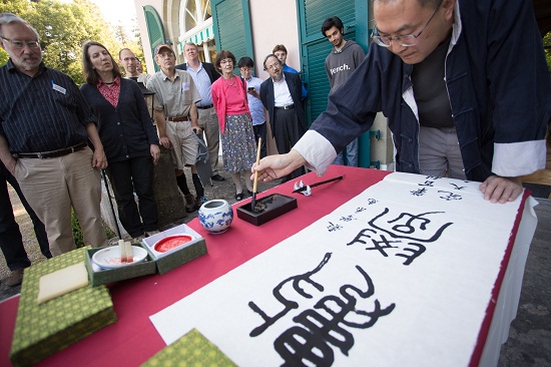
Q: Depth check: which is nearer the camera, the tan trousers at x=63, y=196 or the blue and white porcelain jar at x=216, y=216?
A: The blue and white porcelain jar is closer to the camera.
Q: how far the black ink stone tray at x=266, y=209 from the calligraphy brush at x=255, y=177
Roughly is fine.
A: Just about 11 centimetres.
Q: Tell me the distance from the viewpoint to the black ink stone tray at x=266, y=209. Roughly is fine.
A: The camera is 109 centimetres from the black ink stone tray at x=266, y=209.
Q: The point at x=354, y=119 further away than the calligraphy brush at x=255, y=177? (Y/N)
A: Y
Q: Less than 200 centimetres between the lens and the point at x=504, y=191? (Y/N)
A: Y
